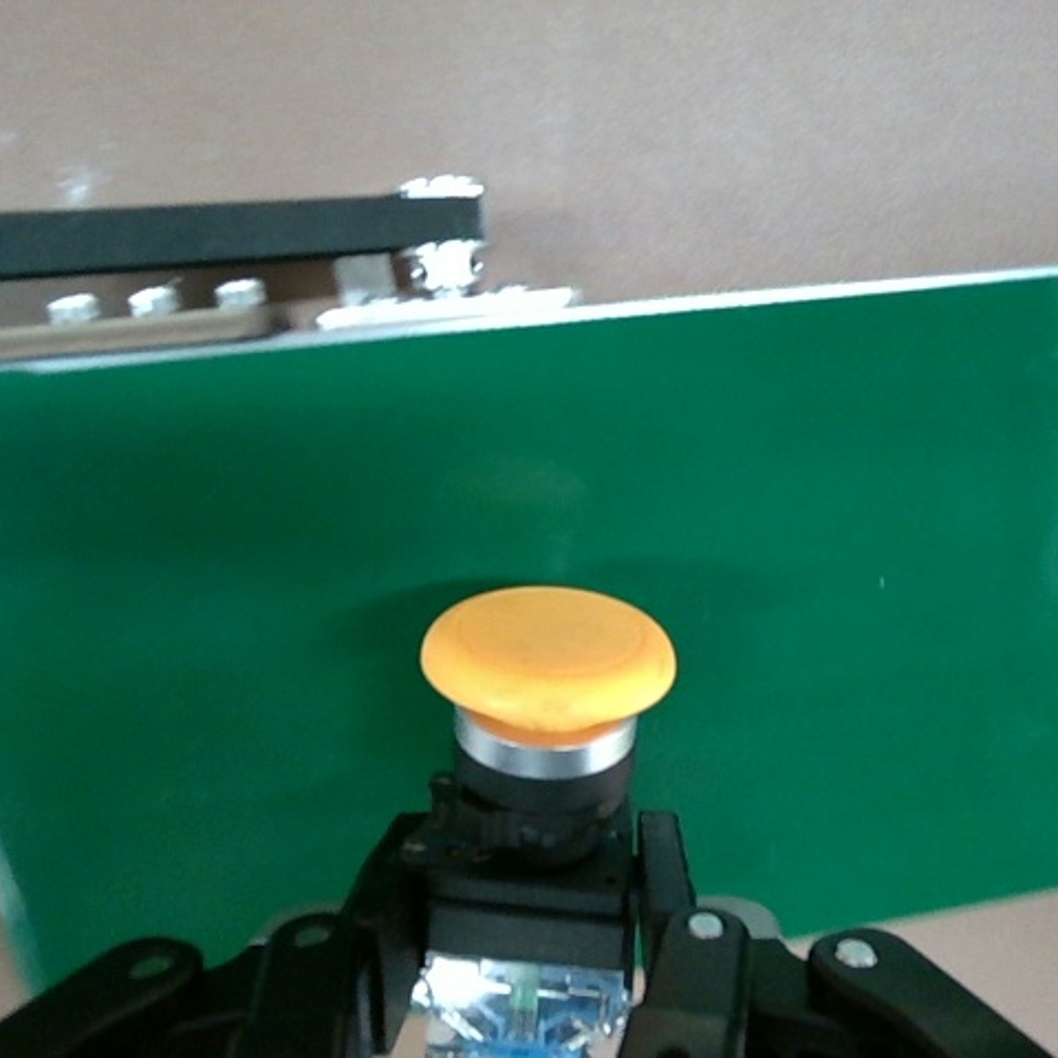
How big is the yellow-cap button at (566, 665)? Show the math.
True size ≈ 4.1 cm
Endpoints: (422, 665), (675, 665)
Size in pixels = 675 − 422 = 253 px
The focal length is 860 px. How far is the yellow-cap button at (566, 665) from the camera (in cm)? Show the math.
Depth = focal length × true size ÷ size in pixels = 860 × 4.1 ÷ 253 = 13.9 cm
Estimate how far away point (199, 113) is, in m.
0.20
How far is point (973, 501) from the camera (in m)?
0.18
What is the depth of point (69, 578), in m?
0.16
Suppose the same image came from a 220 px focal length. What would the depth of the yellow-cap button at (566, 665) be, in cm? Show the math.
Depth = focal length × true size ÷ size in pixels = 220 × 4.1 ÷ 253 = 3.6 cm
